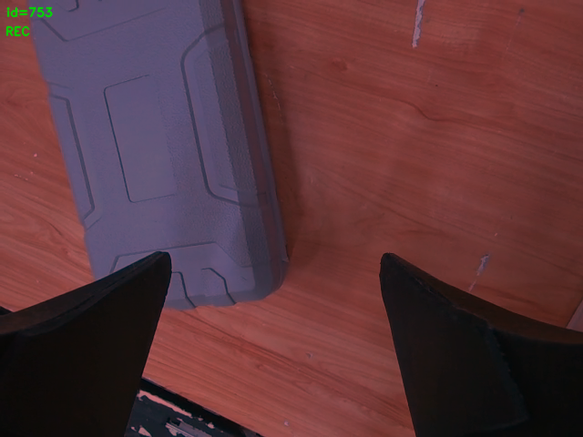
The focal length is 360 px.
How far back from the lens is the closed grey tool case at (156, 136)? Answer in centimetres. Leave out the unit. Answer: 19.0
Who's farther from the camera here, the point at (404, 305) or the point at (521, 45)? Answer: point at (521, 45)
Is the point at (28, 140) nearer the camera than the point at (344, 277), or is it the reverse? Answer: point at (344, 277)
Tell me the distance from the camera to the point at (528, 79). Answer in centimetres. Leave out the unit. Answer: 18.7
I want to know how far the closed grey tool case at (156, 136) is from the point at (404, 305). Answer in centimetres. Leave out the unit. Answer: 15.0
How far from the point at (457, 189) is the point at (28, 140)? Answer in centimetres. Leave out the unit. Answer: 30.7
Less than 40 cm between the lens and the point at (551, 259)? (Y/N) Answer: Y
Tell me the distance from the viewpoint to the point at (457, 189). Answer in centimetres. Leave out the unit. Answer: 20.4
